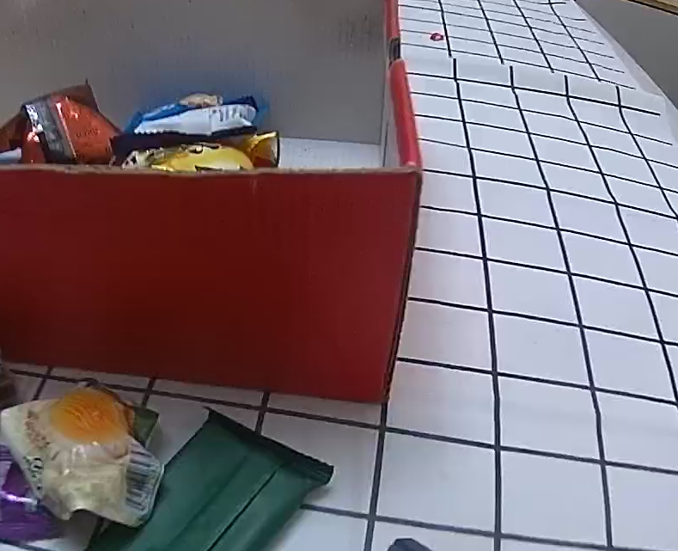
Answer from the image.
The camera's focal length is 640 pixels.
What is the distance between the camera and the egg-print packet at pixel column 82, row 455, in metres? A rough figure will do.
roughly 0.18 m
how far is the checked tablecloth at pixel column 589, row 343 from the red box at pixel column 100, row 274 in real life
Answer in metres. A rough figure will do.
roughly 0.22 m
So is the green wrapper at pixel column 203, row 536 further from the camera than 0.14 m, would you say? (yes/no)
yes
I'd like the distance from the camera to the checked tablecloth at pixel column 589, row 343. Answer in metres. A rough figure will do.
roughly 0.29 m
What's the as-the-crow-flies distance from the egg-print packet at pixel column 82, row 455 to pixel column 154, row 518, in metres? A rough figure will do.
roughly 0.03 m
Between pixel column 126, row 203 and pixel column 667, row 50, which is nearer the lens?
pixel column 126, row 203
Ranking the purple wrapper at pixel column 18, row 511 and pixel column 563, row 294 by distance from the camera, which comes out farther?
pixel column 563, row 294
Range to the red box at pixel column 100, row 274, in metres? A rough figure will do.
roughly 0.21 m
